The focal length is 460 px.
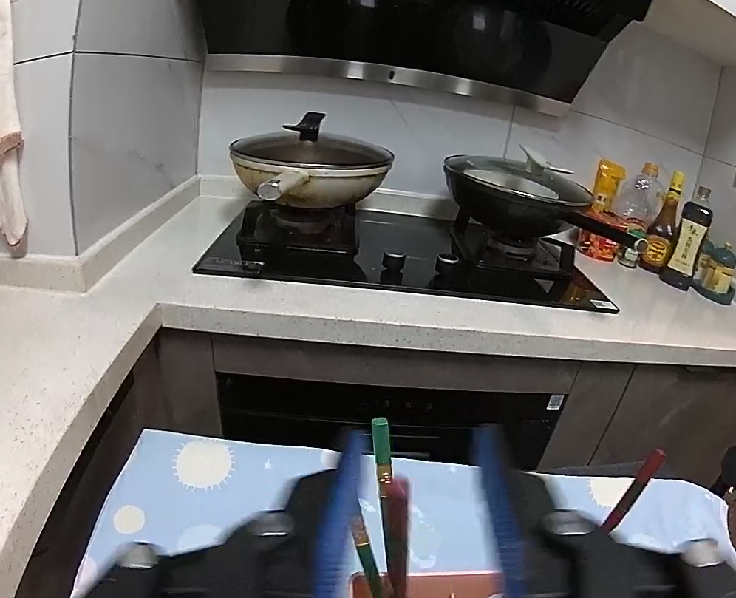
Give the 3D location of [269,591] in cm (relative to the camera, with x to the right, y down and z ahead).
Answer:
(-1.8, 4.9, 6.4)

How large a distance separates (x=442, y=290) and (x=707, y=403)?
642 millimetres

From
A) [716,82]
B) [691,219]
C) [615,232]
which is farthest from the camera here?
[716,82]

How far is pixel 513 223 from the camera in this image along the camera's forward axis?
0.821m

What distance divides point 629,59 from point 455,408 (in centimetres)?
104.4

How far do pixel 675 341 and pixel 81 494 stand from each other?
91.7cm

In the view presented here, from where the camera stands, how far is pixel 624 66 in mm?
980

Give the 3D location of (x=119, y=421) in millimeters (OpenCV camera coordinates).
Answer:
(-308, 144, 483)

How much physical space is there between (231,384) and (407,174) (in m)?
0.699

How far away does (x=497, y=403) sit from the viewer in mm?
722

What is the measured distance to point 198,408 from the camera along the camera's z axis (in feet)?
2.330

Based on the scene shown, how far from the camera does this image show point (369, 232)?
3.148 feet

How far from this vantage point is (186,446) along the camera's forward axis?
0.441 meters

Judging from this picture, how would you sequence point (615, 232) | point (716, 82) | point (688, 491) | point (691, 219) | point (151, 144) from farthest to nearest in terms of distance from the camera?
point (716, 82), point (691, 219), point (151, 144), point (615, 232), point (688, 491)

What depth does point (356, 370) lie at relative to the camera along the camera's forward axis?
2.217ft

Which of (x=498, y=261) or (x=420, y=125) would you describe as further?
(x=420, y=125)

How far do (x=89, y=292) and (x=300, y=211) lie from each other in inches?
16.81

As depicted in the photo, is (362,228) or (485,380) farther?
(362,228)

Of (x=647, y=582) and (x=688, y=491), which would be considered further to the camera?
(x=688, y=491)

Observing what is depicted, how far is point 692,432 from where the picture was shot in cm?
79.0

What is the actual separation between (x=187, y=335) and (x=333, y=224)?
381 mm

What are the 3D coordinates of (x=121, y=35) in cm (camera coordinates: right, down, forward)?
(-40.8, -42.2, 56.3)

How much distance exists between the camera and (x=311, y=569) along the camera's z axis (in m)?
0.069
